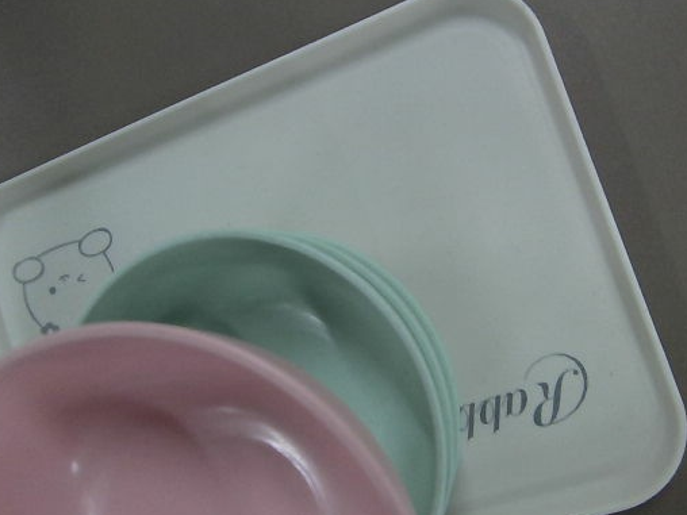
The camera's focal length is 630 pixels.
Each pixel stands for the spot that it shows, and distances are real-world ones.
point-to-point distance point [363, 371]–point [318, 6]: 16.1 centimeters.
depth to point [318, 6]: 27.6 centimeters.
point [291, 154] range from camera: 28.0 centimeters.
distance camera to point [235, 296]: 27.5 centimeters.
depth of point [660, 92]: 23.9 centimeters.
